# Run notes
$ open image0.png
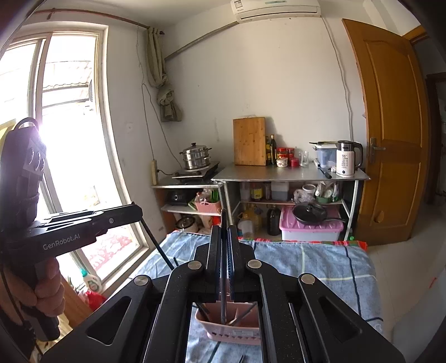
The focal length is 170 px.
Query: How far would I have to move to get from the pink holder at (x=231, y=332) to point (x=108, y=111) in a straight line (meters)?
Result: 1.56
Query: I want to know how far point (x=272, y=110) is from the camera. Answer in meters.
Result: 1.38
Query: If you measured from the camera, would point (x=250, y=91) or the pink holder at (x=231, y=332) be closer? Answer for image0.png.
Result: pink holder at (x=231, y=332)
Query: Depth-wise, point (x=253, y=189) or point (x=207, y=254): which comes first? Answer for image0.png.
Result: point (x=207, y=254)
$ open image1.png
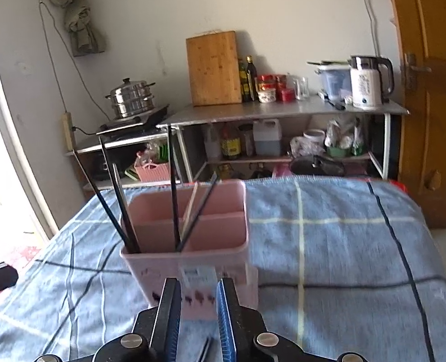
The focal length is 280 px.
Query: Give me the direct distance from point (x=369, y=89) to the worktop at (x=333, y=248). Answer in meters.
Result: 0.95
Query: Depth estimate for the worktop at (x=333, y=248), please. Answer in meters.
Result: 0.39
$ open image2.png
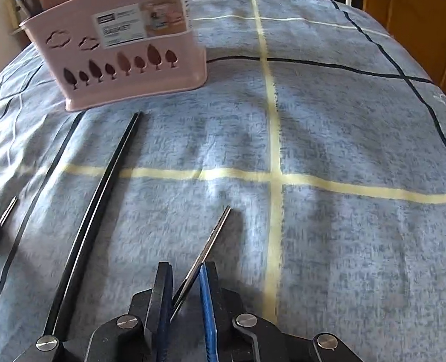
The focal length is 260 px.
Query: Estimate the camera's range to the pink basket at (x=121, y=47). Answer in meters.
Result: 0.19
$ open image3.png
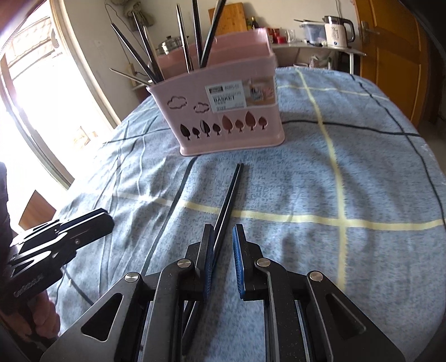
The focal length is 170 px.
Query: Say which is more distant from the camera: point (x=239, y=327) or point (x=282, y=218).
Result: point (x=282, y=218)
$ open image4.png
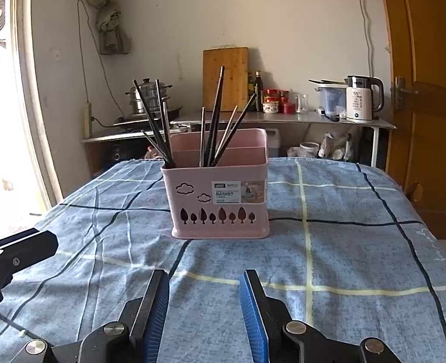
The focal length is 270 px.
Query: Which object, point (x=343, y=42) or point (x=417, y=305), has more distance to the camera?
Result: point (x=343, y=42)
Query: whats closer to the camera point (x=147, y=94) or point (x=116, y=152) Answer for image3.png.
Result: point (x=116, y=152)
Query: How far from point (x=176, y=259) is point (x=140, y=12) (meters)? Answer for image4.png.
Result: 1.97
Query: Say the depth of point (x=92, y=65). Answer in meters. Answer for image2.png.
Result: 0.20
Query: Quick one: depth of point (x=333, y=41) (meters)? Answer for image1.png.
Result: 1.37
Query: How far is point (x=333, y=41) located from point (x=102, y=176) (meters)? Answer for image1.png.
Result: 1.62
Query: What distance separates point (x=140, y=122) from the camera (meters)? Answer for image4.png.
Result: 1.48
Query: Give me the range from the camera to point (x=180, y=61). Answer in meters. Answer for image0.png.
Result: 1.48
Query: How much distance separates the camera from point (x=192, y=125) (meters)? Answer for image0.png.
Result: 1.72
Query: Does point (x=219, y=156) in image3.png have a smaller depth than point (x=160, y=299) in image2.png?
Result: No
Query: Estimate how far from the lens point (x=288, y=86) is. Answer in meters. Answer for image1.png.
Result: 1.52
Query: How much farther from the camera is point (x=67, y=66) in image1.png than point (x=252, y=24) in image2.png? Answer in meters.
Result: 1.15
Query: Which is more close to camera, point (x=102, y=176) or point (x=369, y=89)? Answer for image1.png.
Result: point (x=369, y=89)
